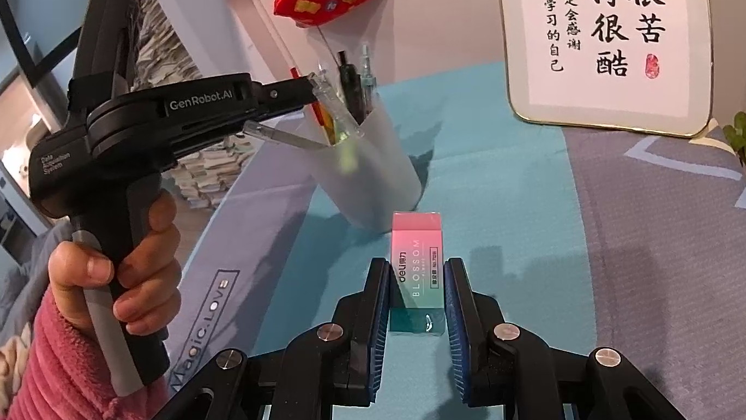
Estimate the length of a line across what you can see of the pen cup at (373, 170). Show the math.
Actual size ≈ 6.8 cm
Edges: (332, 201), (403, 148)
Size in the image = √((403 − 332)² + (201 − 148)²) = 89 px
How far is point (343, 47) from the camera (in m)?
0.67
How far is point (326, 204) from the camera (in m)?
0.33
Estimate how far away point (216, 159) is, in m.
1.15
